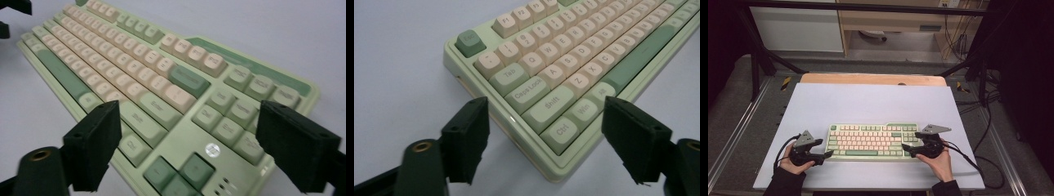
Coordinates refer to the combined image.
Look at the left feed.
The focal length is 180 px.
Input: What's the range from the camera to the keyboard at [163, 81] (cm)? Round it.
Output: About 17 cm.
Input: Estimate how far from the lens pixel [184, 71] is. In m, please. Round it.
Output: About 0.16 m.
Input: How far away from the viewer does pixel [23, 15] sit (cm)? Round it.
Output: About 37 cm.
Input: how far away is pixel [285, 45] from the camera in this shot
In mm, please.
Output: About 210 mm.
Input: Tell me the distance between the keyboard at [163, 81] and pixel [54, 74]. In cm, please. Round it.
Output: About 14 cm.
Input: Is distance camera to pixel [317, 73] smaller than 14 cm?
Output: No.
